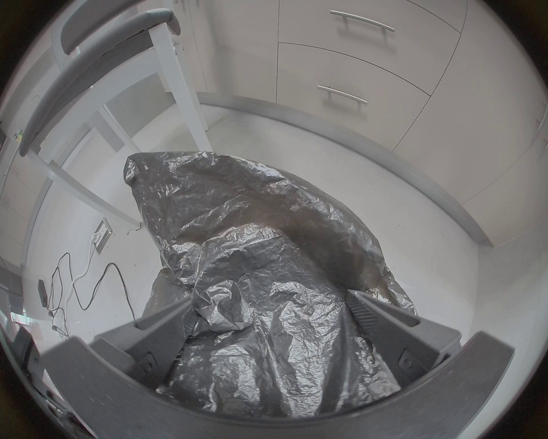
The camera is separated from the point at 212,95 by 58 centimetres.
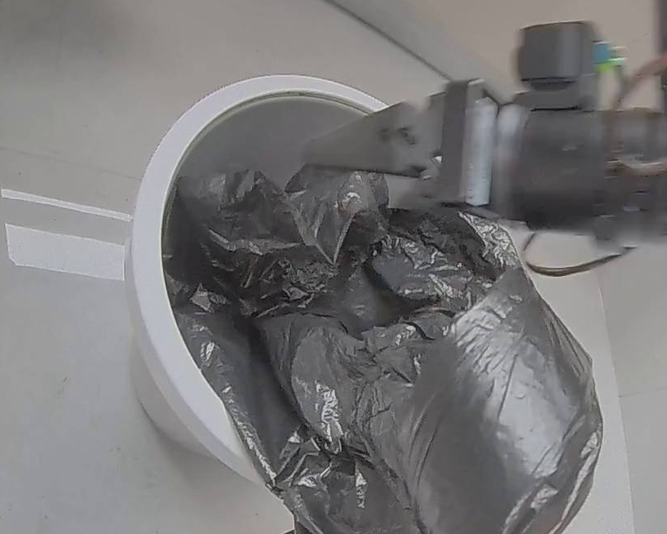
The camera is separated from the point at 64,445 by 30 centimetres.
